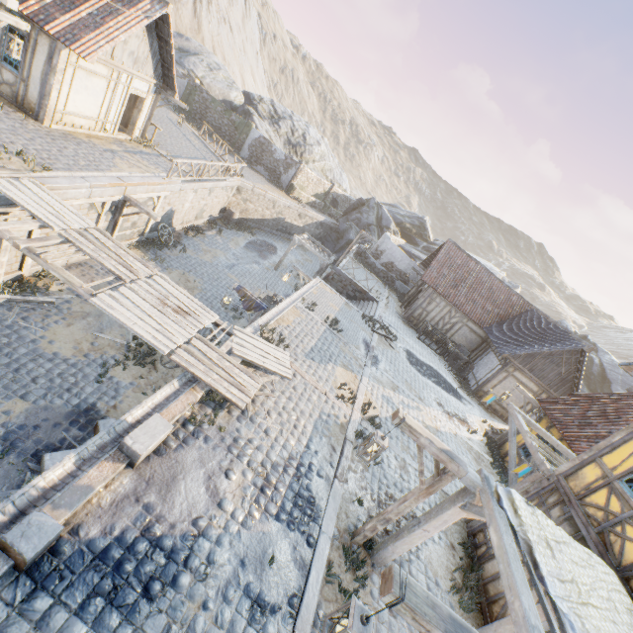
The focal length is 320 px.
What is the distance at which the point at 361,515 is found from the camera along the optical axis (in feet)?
23.6

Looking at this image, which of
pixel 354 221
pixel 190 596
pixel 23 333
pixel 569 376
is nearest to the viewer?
pixel 190 596

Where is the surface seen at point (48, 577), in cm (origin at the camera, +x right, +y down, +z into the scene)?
(-316, 308, 374)

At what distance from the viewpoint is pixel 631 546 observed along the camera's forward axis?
19.1ft

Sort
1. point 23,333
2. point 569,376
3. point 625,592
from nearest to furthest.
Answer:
1. point 625,592
2. point 23,333
3. point 569,376

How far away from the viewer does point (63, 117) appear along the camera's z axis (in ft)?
40.7

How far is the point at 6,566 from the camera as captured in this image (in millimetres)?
3510

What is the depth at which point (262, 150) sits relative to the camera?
31062mm

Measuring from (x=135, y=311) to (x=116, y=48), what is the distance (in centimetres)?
1222

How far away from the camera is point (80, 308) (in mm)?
10922

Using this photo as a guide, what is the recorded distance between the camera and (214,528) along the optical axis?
5.19 meters

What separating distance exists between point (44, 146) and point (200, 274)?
309 inches

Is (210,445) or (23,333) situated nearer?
(210,445)

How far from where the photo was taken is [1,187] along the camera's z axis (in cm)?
771

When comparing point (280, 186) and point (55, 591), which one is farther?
point (280, 186)

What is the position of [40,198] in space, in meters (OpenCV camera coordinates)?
(-7.29, -3.12, 8.34)

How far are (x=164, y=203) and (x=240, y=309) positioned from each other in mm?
6506

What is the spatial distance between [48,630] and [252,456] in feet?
11.8

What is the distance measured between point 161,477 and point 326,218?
33.7 m

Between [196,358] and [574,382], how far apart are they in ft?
64.3

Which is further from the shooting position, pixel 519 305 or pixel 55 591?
pixel 519 305

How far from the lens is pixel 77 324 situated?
10.4 m

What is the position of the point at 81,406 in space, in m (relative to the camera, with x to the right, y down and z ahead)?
(-6.37, 2.43, 8.58)
